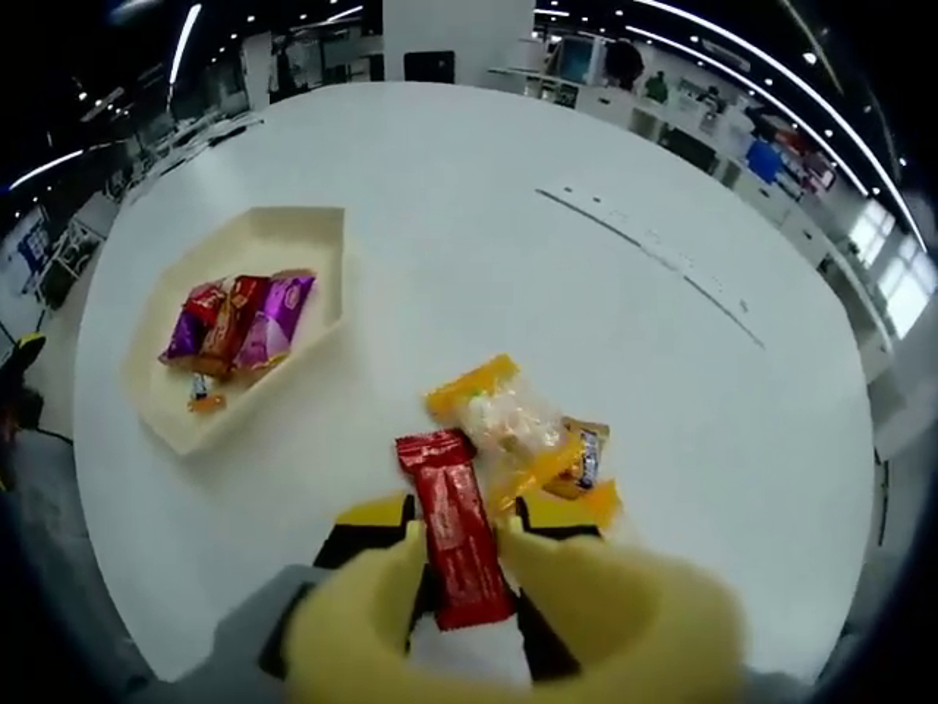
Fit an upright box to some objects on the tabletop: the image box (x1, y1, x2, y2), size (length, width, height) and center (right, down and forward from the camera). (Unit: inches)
- yellow clear snack packet: [425, 355, 583, 512]; [2.6, 1.9, 0.6]; [0.6, 1.5, 5.6] in

